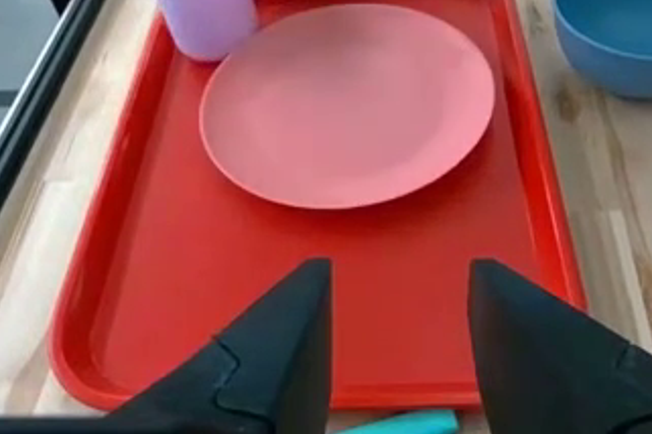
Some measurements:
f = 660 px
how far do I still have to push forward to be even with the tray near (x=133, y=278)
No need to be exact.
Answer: about 0.33m
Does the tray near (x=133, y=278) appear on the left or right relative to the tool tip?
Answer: left
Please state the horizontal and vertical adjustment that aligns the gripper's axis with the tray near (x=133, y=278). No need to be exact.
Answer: left by 0.17m, down by 0.18m
